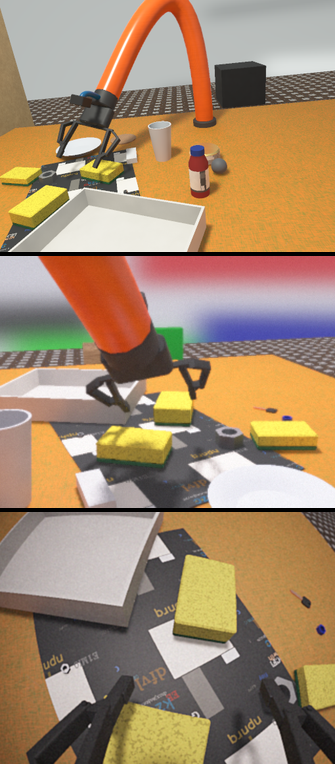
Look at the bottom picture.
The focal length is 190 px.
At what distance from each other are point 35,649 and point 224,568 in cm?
26.2

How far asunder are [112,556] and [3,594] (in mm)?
167

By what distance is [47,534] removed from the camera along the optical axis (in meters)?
0.279

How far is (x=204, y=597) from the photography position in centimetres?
20.3

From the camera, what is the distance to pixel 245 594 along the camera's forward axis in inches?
10.14

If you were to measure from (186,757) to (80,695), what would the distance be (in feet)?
0.409

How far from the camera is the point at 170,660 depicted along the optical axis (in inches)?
8.25

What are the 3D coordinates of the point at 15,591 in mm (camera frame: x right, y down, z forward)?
(-189, -54, 179)

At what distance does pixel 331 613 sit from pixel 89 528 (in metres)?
0.478

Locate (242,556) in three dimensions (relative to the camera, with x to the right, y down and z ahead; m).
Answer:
(0.126, -0.141, 0.291)

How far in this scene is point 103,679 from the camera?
19.6 cm

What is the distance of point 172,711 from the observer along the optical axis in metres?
0.188

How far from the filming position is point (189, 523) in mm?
316

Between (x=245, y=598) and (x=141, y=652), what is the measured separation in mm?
163

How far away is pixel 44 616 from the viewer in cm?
21.9

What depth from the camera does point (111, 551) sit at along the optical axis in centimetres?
26.4

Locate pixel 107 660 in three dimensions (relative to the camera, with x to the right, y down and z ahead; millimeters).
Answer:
(-67, 24, 204)

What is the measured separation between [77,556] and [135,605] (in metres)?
0.134
